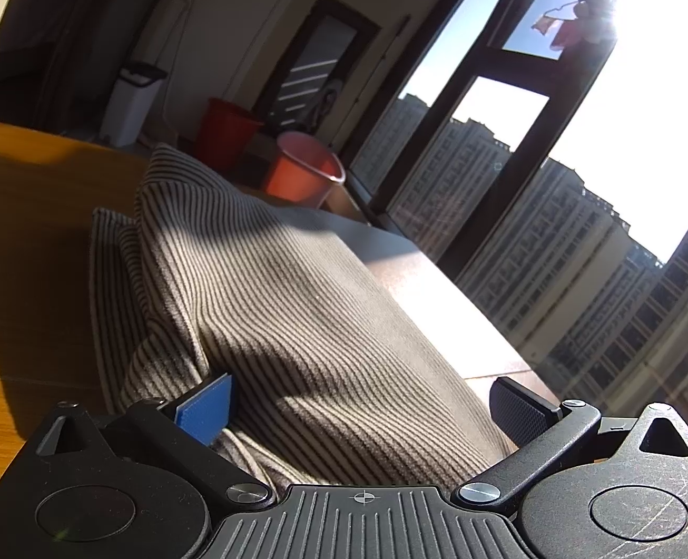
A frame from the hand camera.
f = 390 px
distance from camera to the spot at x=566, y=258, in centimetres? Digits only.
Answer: 112.6
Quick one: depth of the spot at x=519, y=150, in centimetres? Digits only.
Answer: 127.9
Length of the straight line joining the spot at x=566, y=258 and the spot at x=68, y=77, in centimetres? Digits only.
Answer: 186.5
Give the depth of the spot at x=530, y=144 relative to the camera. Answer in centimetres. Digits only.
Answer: 125.5
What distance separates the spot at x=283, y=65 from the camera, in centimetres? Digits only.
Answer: 210.6
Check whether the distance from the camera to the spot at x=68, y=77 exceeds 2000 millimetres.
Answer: No
